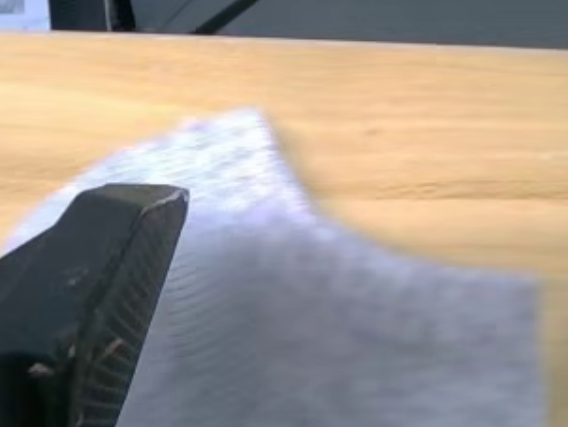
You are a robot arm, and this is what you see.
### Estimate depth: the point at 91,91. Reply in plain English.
It's roughly 14.8 cm from the lens.

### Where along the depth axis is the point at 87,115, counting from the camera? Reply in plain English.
14.6 cm or so.

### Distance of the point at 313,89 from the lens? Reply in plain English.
Roughly 14.7 cm from the viewpoint.

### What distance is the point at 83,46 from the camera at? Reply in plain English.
The point at 83,46 sits about 15.2 cm away.

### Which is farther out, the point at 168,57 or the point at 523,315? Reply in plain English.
The point at 168,57 is farther.

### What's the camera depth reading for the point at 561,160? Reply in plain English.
Close to 13.4 cm.

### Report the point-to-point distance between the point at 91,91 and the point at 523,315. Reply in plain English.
Roughly 9.1 cm.

